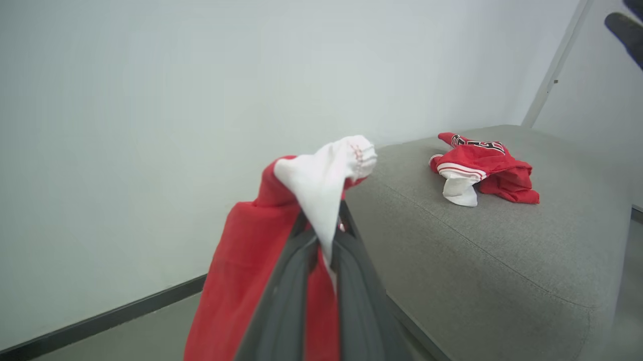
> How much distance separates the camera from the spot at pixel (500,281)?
36.2 centimetres.
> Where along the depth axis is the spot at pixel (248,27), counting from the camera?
37.8 centimetres.
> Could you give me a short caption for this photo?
A gripper holds up a red and white cloth while another lies on a grey padded surface.
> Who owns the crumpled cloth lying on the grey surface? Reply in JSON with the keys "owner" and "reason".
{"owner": null, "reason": "The photo doesn't show who it belongs to."}
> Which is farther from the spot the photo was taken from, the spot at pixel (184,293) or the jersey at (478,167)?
The spot at pixel (184,293).
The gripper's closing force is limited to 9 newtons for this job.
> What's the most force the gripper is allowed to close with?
9 newtons
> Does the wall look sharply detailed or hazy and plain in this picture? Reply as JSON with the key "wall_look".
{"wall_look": "hazy and plain"}
